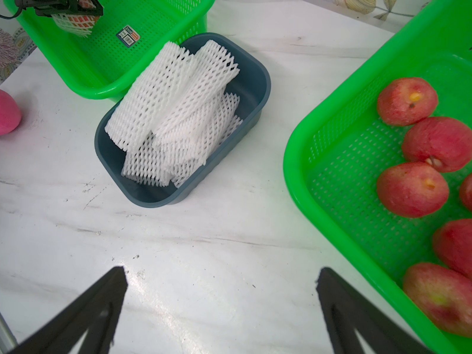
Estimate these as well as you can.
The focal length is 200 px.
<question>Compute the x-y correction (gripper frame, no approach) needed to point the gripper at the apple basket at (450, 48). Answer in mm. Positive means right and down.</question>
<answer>(332, -106)</answer>
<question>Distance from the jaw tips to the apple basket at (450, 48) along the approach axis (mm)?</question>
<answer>271</answer>
